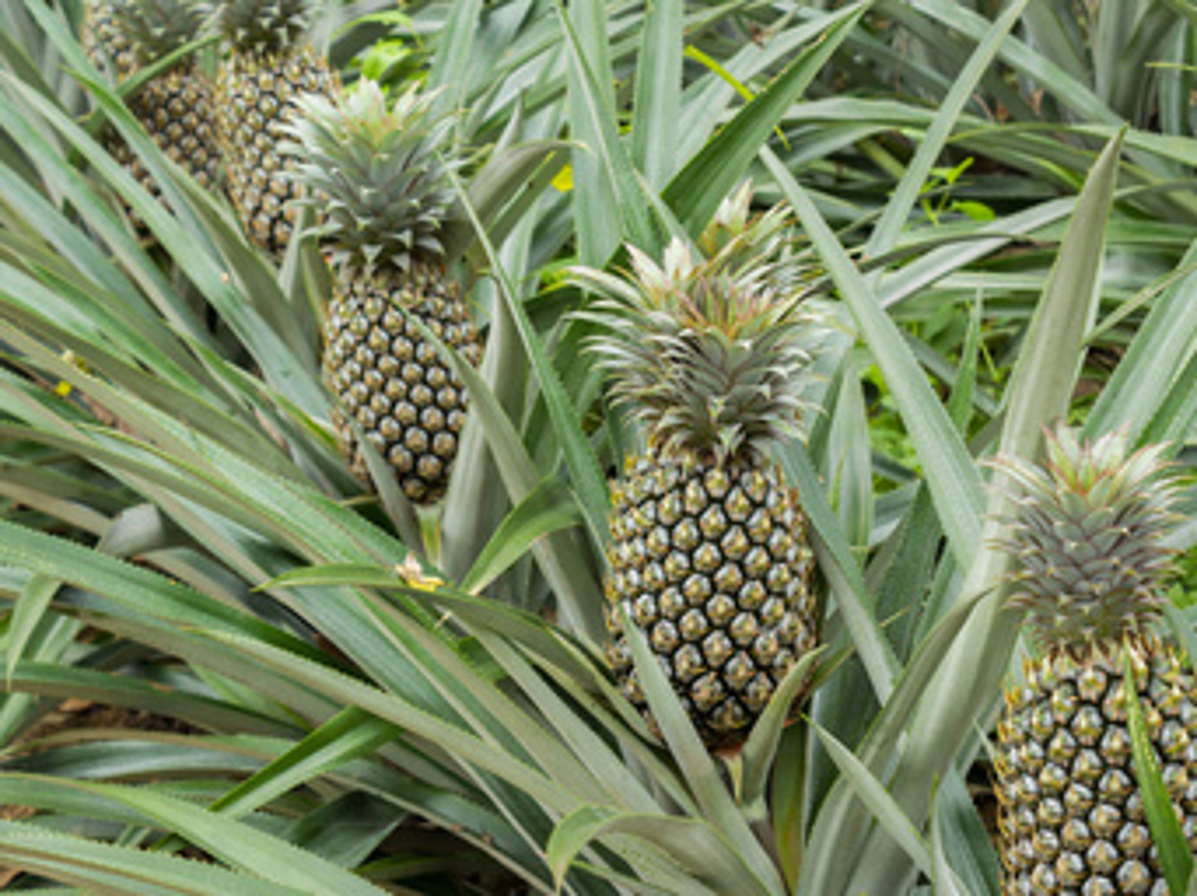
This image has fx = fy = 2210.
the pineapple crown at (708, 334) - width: 5.3 in
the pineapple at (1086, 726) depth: 41.1 in
